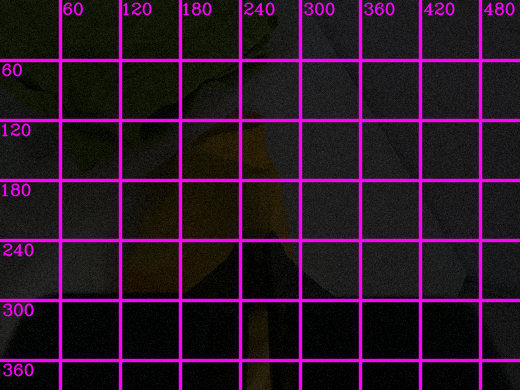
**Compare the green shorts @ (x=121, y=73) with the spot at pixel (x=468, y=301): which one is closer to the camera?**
the green shorts @ (x=121, y=73)

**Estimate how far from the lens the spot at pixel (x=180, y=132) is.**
269 millimeters

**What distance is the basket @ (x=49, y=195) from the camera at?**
251 millimeters

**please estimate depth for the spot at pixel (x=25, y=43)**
256 millimeters

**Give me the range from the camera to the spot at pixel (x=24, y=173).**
280 millimeters

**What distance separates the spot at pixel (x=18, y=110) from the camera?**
283 millimeters

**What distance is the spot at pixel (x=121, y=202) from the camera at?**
353 millimeters

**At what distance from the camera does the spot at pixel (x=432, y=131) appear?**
554 millimeters

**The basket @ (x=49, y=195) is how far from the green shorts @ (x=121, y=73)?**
118 millimeters

